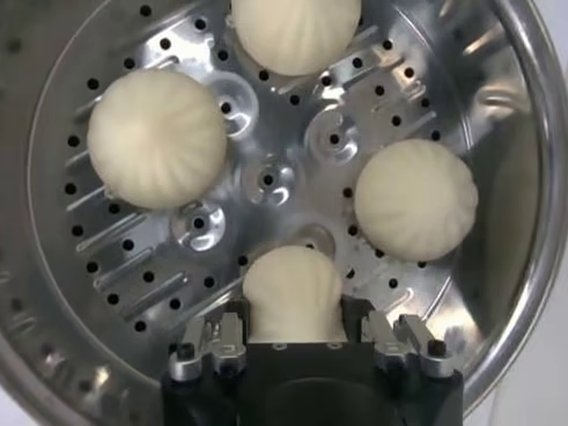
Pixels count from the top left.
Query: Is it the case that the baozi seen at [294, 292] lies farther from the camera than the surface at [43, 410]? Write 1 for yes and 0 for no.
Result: 1
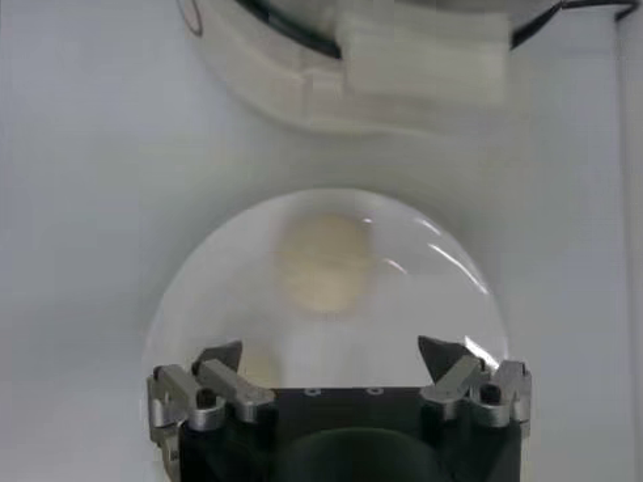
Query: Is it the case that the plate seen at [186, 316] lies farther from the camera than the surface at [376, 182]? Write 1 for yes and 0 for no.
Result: 0
